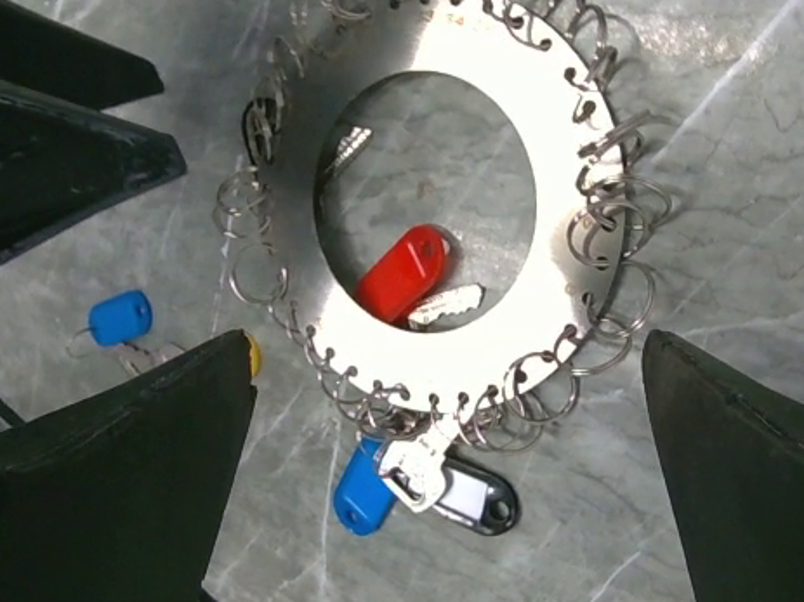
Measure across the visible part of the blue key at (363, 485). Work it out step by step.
Actual size ≈ 2.2 cm
Edges: (343, 475), (394, 500)
Apparent size = √((394 − 343)² + (500 − 475)²) = 57 px
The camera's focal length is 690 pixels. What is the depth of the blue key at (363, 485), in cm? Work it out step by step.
Distance = focal length × actual size / apparent size = 690 × 2.2 / 57 = 26.6 cm
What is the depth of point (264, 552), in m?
0.30
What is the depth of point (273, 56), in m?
0.26
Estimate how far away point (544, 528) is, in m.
0.22
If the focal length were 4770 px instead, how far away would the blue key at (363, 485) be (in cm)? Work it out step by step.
Distance = focal length × actual size / apparent size = 4770 × 2.2 / 57 = 184.1 cm
